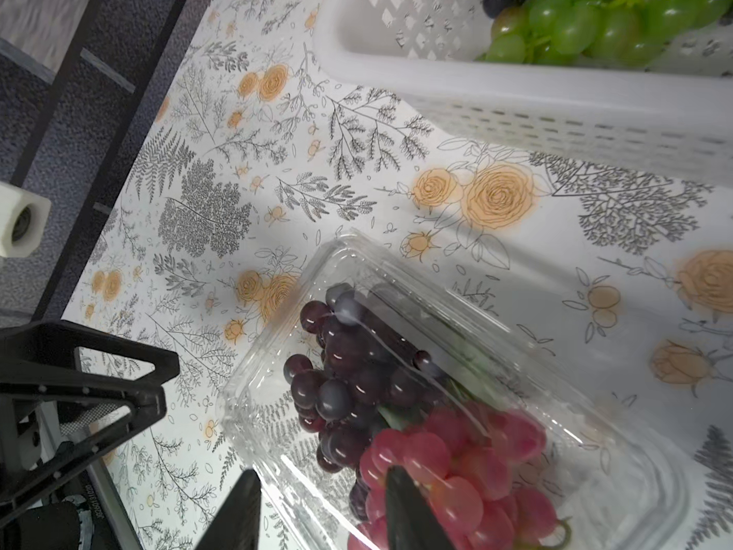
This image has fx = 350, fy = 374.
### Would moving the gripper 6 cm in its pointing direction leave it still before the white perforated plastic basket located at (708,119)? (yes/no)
no

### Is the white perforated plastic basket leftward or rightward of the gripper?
right

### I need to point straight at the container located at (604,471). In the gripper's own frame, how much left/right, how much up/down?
right by 13 cm; down by 6 cm

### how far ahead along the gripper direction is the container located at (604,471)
approx. 5 cm

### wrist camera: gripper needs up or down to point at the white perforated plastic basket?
up

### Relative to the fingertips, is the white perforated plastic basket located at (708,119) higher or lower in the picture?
higher

